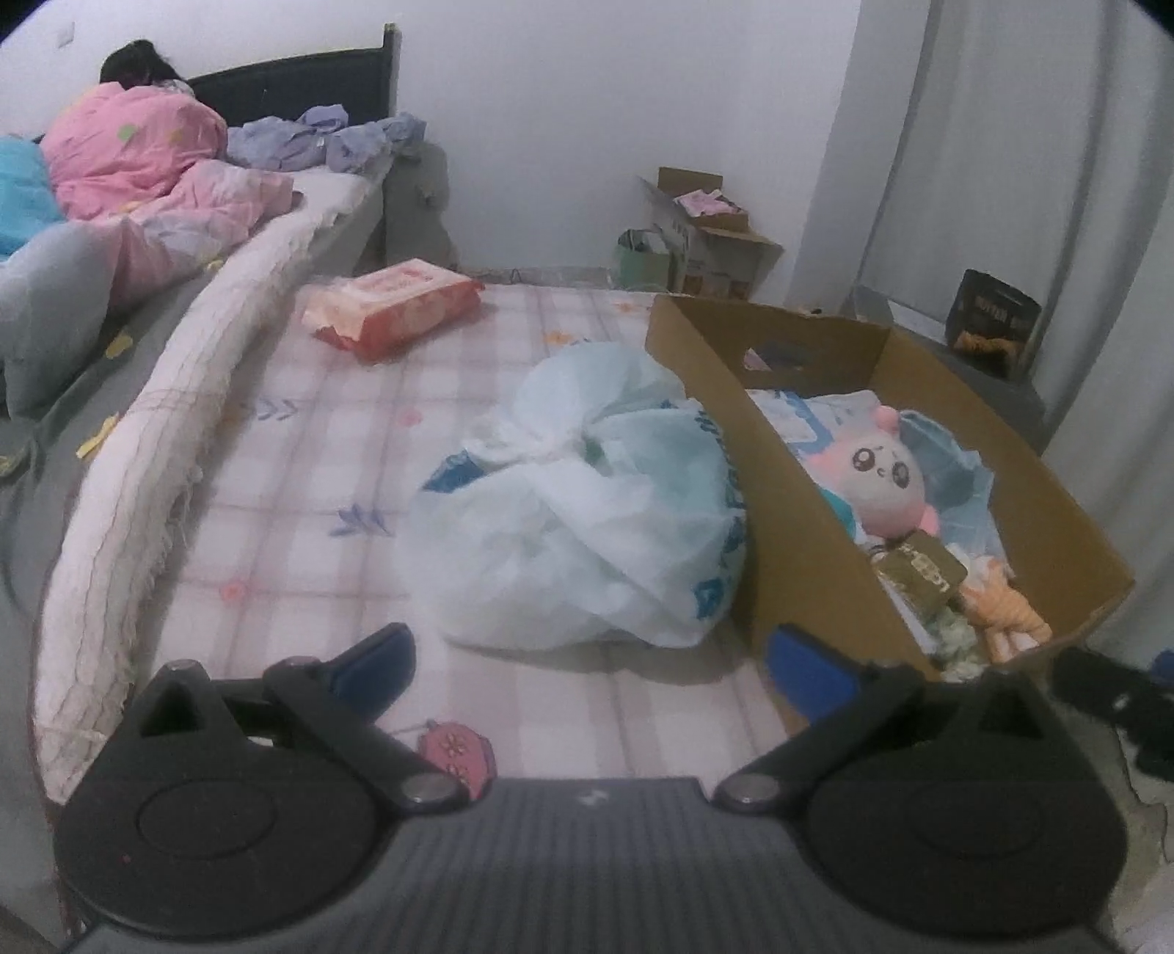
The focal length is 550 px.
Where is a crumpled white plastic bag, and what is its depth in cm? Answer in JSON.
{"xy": [587, 514], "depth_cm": 26.5}
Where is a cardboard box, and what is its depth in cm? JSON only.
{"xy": [777, 470], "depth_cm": 29.0}
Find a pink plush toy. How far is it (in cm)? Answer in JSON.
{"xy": [888, 470], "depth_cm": 37.3}
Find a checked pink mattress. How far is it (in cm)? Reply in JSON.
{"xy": [308, 470], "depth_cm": 38.7}
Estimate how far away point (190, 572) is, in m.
0.29
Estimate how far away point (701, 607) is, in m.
0.27
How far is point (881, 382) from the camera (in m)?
0.52
